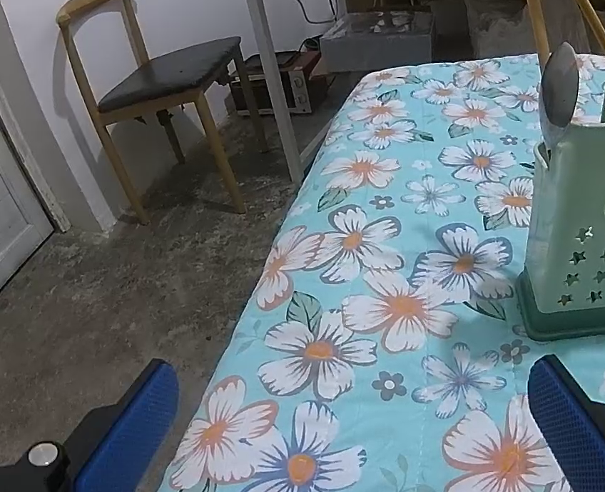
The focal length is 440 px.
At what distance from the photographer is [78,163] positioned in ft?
3.999

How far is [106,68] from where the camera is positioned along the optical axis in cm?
120.7

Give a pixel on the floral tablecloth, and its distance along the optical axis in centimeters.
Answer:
(394,430), 21.3 centimeters

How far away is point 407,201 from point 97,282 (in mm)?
1074

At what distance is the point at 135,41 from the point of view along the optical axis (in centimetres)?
125.8

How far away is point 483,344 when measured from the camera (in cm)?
23.7

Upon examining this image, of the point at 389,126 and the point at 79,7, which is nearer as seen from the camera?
the point at 389,126

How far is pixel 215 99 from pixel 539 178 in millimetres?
1678

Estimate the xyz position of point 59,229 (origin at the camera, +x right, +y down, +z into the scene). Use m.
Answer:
(-0.892, -0.057, 1.429)

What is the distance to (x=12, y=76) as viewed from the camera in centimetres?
100.8

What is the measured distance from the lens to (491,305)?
0.844 ft

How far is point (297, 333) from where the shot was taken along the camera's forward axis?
274mm

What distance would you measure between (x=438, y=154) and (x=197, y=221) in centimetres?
99.1

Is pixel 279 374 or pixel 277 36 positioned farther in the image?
pixel 277 36

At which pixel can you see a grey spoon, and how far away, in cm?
[558, 88], 14.0 cm

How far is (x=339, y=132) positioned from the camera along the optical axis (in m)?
0.455

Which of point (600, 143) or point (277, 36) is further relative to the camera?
point (277, 36)

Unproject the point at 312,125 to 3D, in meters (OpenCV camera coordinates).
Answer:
(0.033, -0.445, 1.582)

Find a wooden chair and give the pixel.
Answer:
(152, 88)

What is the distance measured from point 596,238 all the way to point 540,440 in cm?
10.7
